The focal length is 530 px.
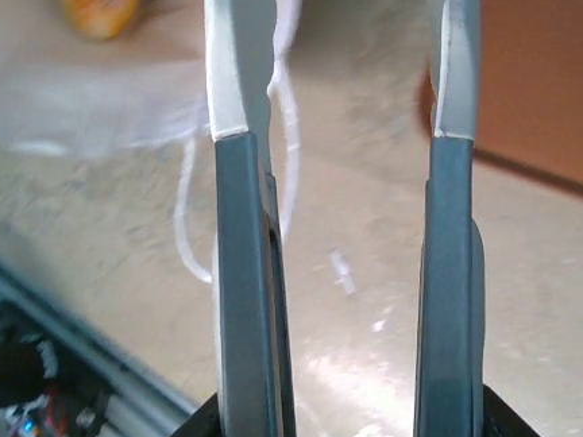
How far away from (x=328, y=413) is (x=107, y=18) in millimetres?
307

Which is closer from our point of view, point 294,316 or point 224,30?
point 224,30

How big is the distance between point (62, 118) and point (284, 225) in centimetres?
15.9

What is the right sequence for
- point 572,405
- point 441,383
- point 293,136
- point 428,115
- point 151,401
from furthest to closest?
point 151,401 > point 293,136 > point 428,115 > point 572,405 > point 441,383

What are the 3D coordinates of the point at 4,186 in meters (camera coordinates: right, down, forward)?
(-0.321, -0.035, 0.629)

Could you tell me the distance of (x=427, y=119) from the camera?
33.2 centimetres

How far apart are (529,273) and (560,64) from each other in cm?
12.0

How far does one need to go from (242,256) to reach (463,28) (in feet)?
0.178

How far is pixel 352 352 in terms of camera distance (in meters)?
0.352

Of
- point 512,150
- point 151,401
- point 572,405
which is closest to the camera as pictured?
point 572,405

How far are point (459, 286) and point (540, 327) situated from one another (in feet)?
0.785

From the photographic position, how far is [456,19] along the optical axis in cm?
9.0

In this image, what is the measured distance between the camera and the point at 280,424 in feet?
0.256

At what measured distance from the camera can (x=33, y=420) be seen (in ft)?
1.787

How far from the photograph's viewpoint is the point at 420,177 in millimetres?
334

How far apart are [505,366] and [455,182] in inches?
9.79

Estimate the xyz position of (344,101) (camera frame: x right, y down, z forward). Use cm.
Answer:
(3.8, -8.2, 37.2)

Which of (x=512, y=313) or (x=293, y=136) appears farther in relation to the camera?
(x=293, y=136)

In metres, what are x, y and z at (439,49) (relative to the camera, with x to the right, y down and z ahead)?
(0.026, -0.029, 0.090)

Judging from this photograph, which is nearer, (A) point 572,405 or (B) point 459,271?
(B) point 459,271

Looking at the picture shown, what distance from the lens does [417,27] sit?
13.51 inches

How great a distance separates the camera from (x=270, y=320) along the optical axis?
8.2 cm

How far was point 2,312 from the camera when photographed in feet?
1.952
